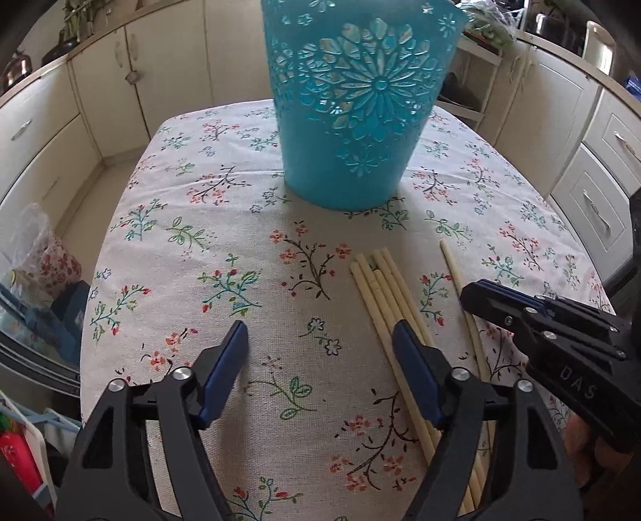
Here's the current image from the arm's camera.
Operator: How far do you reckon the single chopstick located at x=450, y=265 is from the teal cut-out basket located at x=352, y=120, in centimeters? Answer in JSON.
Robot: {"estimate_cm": 12}
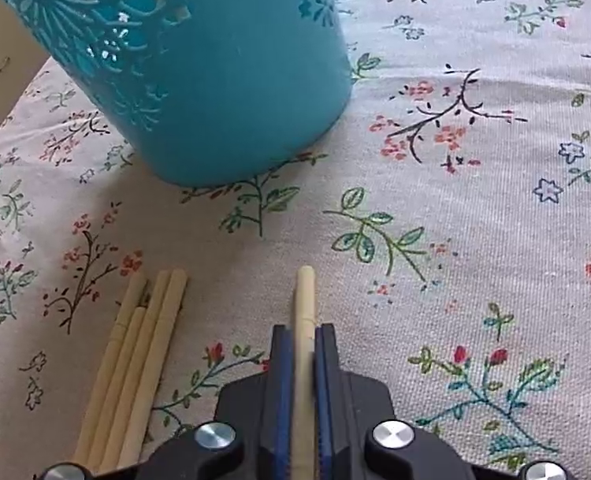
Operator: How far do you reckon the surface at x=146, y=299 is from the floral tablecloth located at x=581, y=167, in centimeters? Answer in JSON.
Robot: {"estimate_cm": 15}
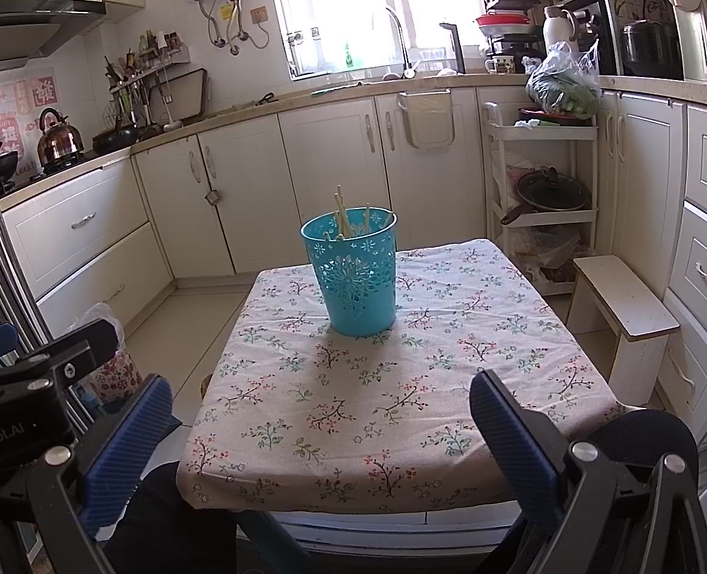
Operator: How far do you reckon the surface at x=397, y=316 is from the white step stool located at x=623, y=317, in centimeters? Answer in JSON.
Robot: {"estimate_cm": 58}
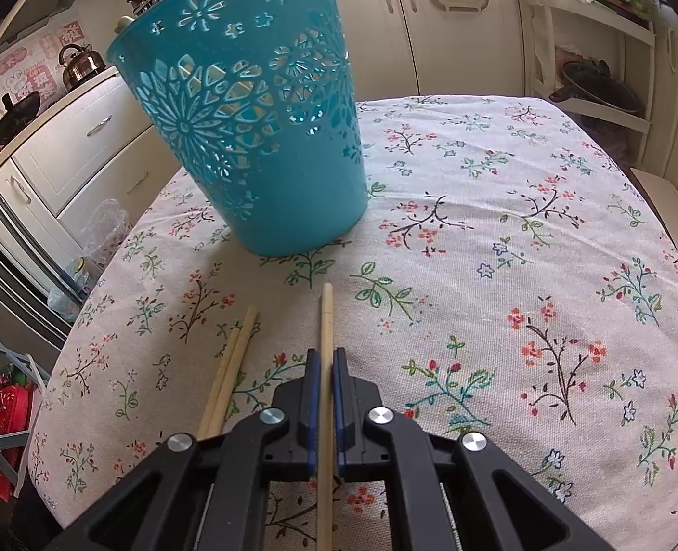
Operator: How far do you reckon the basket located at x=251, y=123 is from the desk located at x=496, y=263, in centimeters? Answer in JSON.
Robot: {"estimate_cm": 14}
